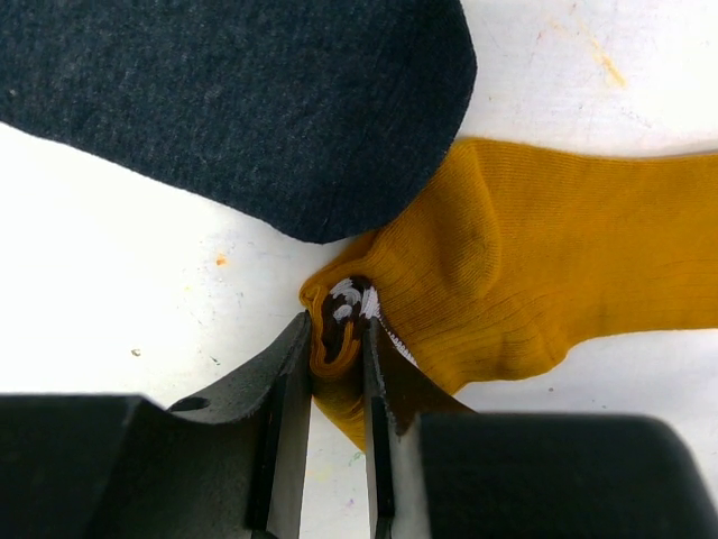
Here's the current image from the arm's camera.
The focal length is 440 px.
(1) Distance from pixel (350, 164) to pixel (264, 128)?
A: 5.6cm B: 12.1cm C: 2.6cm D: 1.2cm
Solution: C
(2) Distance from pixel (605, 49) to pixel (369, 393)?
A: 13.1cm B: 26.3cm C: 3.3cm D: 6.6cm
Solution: A
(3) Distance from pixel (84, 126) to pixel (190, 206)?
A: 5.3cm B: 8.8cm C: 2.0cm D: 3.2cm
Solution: D
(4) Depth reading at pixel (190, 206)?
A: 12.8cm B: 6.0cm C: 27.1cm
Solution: A
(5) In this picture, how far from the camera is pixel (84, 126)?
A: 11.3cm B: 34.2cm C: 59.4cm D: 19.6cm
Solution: A
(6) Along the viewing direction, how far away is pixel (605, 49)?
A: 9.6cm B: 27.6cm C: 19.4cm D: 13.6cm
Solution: D
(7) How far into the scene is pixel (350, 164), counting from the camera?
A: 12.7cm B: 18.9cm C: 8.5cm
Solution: A
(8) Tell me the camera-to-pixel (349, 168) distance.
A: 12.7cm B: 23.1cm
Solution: A
